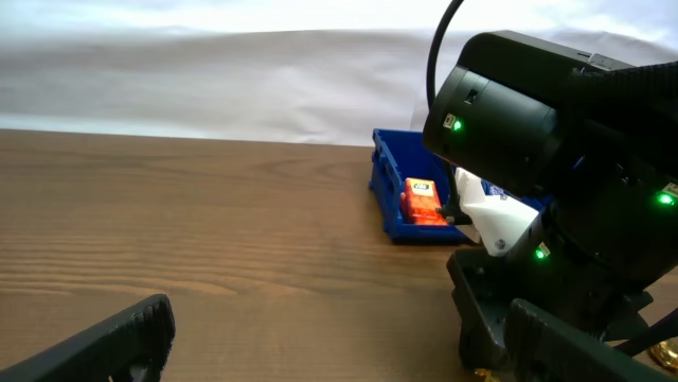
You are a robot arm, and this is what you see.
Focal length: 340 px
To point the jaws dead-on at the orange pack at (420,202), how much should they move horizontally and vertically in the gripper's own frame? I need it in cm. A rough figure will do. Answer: Move the gripper 8 cm to the right and 11 cm down.
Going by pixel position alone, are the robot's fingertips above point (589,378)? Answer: Yes.
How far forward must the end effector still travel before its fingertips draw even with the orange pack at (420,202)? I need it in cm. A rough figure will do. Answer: Approx. 28 cm.
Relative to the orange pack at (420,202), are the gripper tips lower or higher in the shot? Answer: In the shot, the gripper tips appear lower than the orange pack at (420,202).
